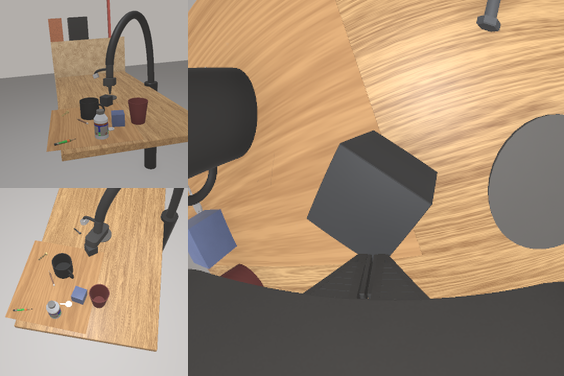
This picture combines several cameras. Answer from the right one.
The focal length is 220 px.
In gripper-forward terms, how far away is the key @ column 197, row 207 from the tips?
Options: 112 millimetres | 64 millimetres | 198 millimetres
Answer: 112 millimetres
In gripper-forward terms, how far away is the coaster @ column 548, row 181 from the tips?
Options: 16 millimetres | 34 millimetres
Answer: 34 millimetres
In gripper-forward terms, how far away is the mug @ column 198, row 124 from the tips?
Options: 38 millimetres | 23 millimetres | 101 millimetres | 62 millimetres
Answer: 23 millimetres
